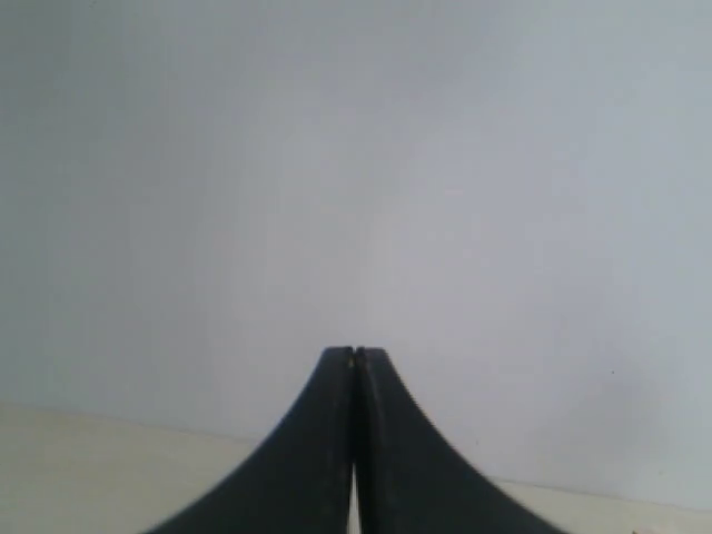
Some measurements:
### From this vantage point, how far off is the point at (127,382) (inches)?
26.9 inches.

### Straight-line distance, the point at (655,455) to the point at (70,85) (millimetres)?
853 millimetres.

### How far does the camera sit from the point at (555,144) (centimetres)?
65.4 centimetres.

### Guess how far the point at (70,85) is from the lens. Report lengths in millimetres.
624 millimetres.

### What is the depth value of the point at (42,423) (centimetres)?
64.8 centimetres.

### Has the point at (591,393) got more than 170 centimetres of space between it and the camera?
Nope.

